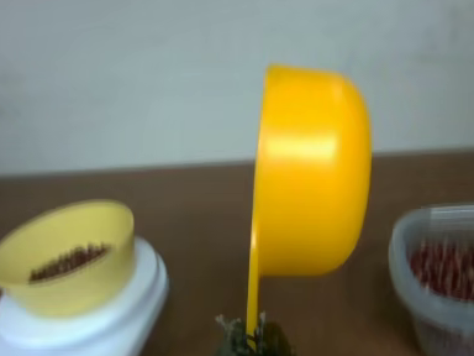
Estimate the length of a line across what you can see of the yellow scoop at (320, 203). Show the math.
Real size ≈ 2.8 cm
Opposite edges: (254, 199), (365, 207)
Size in the image = √((365 - 254)² + (207 - 199)²) = 111 px
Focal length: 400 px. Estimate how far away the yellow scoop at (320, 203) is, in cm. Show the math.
Distance = focal length × real size / size in the image = 400 × 2.8 / 111 = 10.1 cm
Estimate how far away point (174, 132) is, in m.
0.655
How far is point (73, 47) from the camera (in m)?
0.613
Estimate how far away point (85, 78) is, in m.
0.635
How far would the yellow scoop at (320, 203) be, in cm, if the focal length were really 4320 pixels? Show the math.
Distance = focal length × real size / size in the image = 4320 × 2.8 / 111 = 109.0 cm
